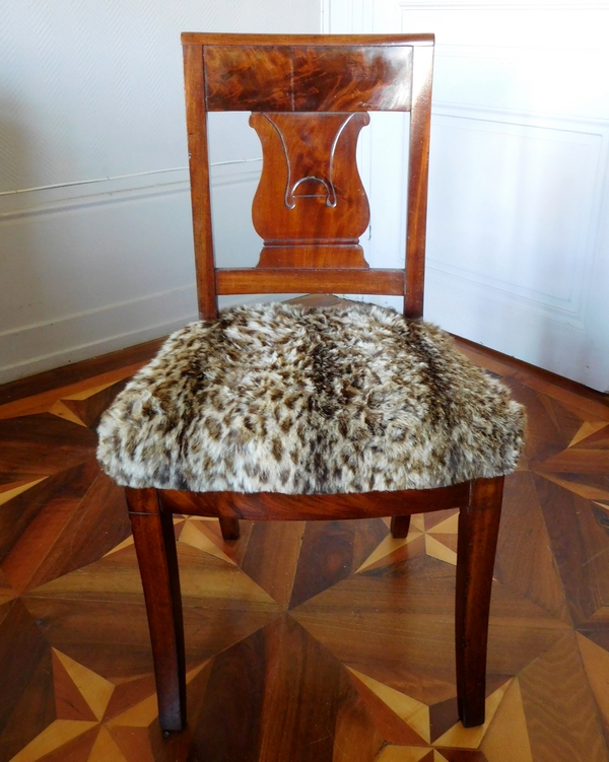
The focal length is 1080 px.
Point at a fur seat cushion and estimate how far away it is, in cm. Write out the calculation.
Position in the image: (308, 407)
Edge pixels: (104, 416), (518, 404)
Span in pixels = √((518 - 104)² + (416 - 404)²) = 414 px
Physical span ≈ 50.3 cm
Depth = focal length · physical span / span in pixels = 1080 · 50.3 / 414 = 131.2 cm
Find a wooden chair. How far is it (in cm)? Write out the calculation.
Position in the image: (315, 262)
Edge pixels: (183, 723), (305, 39)
Span in pixels = √((305 - 183)² + (723 - 39)²) = 695 px
Physical span ≈ 95.1 cm
Depth = focal length · physical span / span in pixels = 1080 · 95.1 / 695 = 147.8 cm
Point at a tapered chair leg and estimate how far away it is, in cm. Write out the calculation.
Position in the image: (475, 595)
Edge pixels: (467, 726), (483, 479)
Span in pixels = √((483 - 467)² + (726 - 479)²) = 248 px
Physical span ≈ 31.5 cm
Depth = focal length · physical span / span in pixels = 1080 · 31.5 / 248 = 137.2 cm
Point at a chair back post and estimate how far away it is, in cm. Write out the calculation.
Position in the image: (199, 182)
Edge pixels: (191, 44), (207, 318)
Span in pixels = √((207 - 191)² + (318 - 44)²) = 274 px
Physical span ≈ 38.0 cm
Depth = focal length · physical span / span in pixels = 1080 · 38.0 / 274 = 149.8 cm
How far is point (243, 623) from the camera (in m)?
1.65
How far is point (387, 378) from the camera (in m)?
1.36
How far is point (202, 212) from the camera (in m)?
1.51
